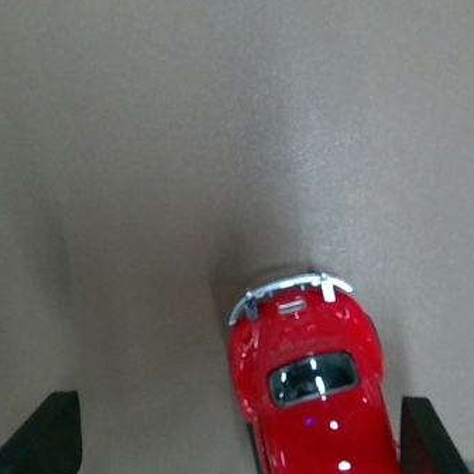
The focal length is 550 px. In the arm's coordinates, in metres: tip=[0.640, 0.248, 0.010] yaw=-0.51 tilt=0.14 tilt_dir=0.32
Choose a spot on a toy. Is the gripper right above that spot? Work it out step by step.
Toy: pixel (313, 421)
Going straight down, the gripper lands at: (245, 409)
Offset right in the picture ≈ 0.018 m
Offset up in the picture ≈ 0.003 m
Picture right, in the arm's axes = (cos(yaw), sin(yaw)) = (cos(-0.51), sin(-0.51)) = (0.873, -0.488)
Picture up, in the arm's axes = (-sin(yaw), cos(yaw)) = (0.488, 0.873)
Move = offset right * picture right + offset up * picture up = 0.018 * (0.873, -0.488) + 0.003 * (0.488, 0.873) = (0.017, -0.006) m
New position = tip + move = (0.640, 0.248) + (0.017, -0.006) = (0.657, 0.242) m
Distance to move = sqrt(0.017^2 + (-0.006)^2) = 0.018 m
Lined up (within 0.02 m)? 0.018 < 0.02, so yes
